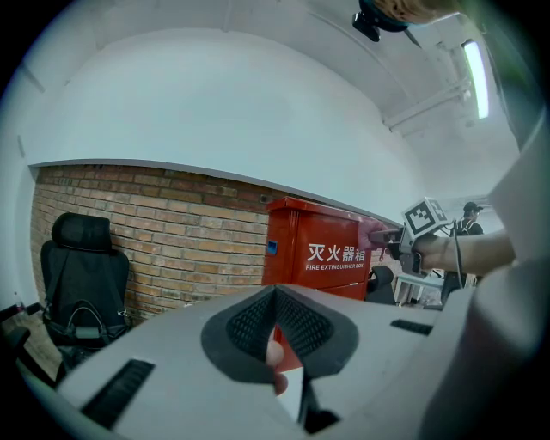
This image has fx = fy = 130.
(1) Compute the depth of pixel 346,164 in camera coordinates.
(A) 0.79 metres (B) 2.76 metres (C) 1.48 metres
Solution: (A)
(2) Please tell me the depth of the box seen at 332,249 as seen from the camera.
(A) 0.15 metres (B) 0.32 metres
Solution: (B)
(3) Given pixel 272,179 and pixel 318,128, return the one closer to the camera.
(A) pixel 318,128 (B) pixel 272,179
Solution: (B)
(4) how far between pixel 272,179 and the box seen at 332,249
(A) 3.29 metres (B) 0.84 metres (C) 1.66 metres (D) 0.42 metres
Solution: (D)
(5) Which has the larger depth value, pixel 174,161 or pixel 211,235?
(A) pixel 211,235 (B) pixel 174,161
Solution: (A)
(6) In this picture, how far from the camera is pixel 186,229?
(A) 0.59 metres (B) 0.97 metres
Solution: (A)
